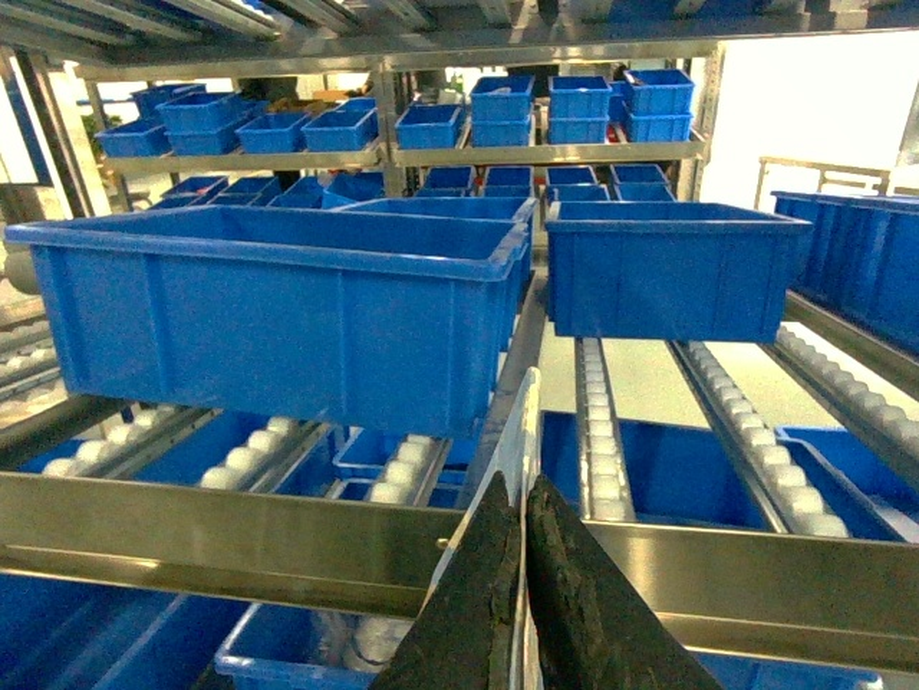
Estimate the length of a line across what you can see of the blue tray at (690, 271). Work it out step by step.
True size ≈ 32.0 cm
Endpoints: (551, 269), (792, 273)
Apparent size = √((792 - 551)² + (273 - 269)²) = 241 px
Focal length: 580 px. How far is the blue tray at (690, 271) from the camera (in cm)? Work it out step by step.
Distance = focal length × true size / apparent size = 580 × 32.0 / 241 = 77.0 cm
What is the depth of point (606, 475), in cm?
49.5
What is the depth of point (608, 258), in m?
0.789
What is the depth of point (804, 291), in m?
0.992
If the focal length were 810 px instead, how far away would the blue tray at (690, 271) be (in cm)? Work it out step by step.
Distance = focal length × true size / apparent size = 810 × 32.0 / 241 = 107.6 cm
